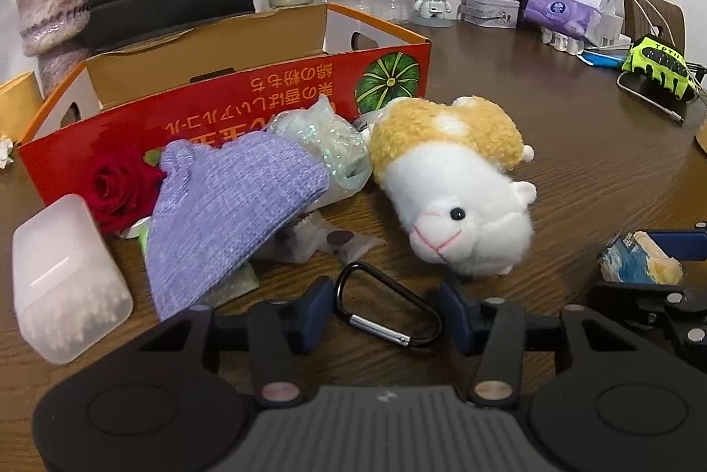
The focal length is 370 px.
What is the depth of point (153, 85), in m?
0.364
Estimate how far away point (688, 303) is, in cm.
10.2
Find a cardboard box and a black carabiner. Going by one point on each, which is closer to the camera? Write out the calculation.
Cardboard box: at (166, 103), depth ≈ 19.6 cm
Black carabiner: at (361, 323), depth ≈ 15.4 cm
Depths: 15.4 < 19.6
Closer: black carabiner
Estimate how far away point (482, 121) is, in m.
0.210
